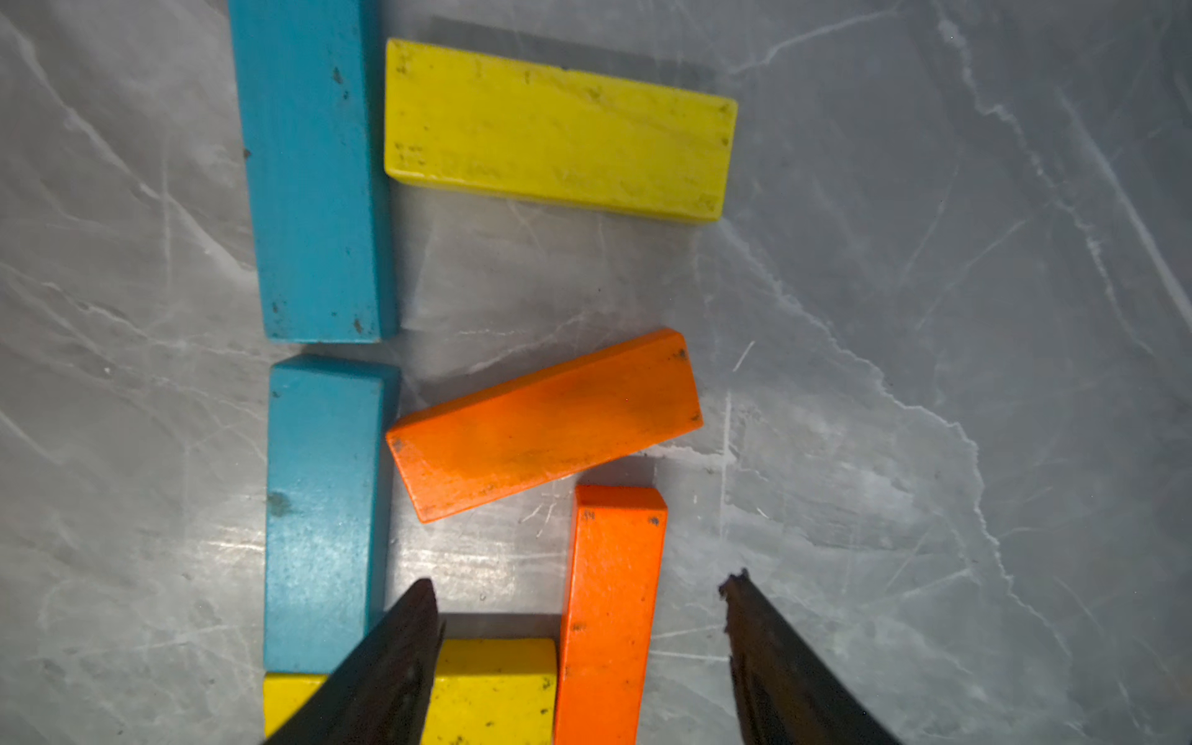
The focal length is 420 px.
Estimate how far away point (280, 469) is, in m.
0.116
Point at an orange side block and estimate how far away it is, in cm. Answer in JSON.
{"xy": [613, 613], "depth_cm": 13.9}
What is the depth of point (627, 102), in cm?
10.8
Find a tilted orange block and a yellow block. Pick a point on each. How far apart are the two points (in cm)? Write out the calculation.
Tilted orange block: pixel (548, 426), depth: about 12.4 cm
Yellow block: pixel (554, 129), depth: about 10.8 cm
Difference across the image: about 7.3 cm
Depth difference = 12.4 - 10.8 = 1.6 cm
Straight-line distance = sqrt(difference across the image^2 + depth difference^2) = sqrt(7.3^2 + 1.6^2) = 7.5 cm
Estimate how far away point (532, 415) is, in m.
0.123
